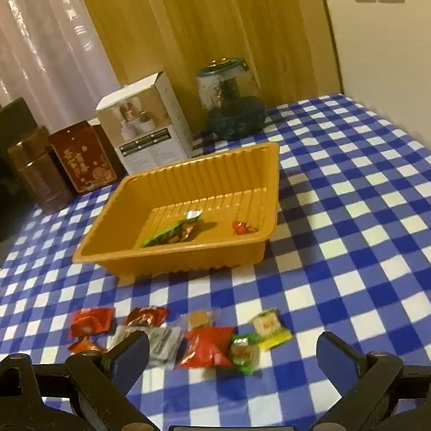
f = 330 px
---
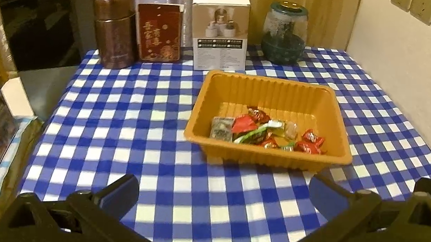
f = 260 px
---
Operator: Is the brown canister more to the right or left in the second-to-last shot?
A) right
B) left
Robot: B
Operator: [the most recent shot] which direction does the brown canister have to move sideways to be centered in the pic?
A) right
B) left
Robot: A
